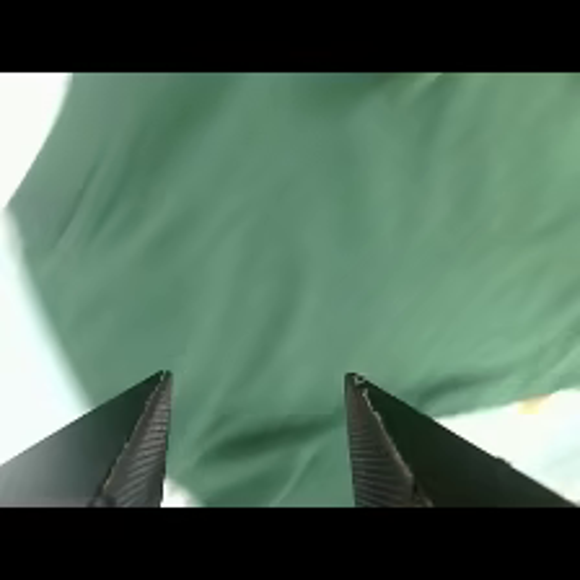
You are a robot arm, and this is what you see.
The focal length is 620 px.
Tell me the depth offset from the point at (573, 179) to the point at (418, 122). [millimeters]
-89 mm
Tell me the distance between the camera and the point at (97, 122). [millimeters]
244 mm
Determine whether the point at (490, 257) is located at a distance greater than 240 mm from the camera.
Yes
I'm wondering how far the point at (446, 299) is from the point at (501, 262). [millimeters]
48 mm
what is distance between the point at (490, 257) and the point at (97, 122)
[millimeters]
278 mm
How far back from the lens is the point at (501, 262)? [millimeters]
423 mm
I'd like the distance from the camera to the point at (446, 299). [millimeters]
414 mm
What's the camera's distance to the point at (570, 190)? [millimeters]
420 mm
